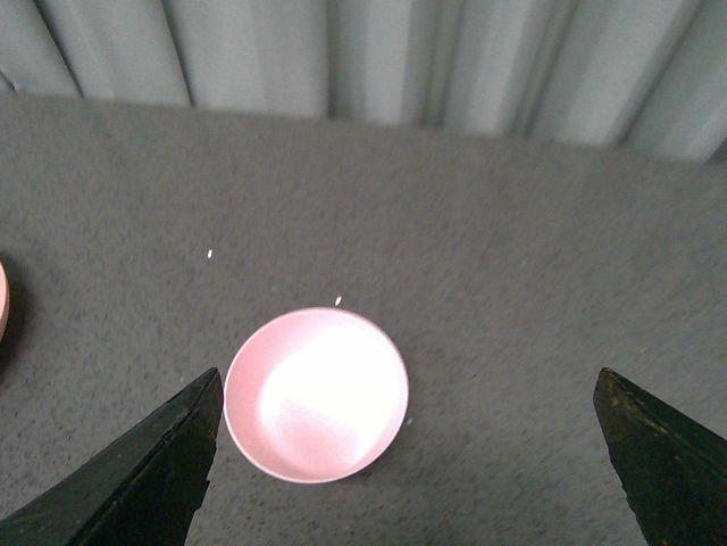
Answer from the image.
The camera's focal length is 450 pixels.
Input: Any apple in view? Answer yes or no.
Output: No
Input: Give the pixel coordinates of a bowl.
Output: (274, 449)
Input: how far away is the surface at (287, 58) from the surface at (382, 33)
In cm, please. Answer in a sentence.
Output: The straight-line distance between the surface at (382, 33) and the surface at (287, 58) is 10.8 centimetres.
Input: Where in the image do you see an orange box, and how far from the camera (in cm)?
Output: The camera can't see the orange box from here.
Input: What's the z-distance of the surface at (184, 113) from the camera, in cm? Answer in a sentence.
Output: The camera sees the surface at (184, 113) at a depth of 56.4 centimetres.
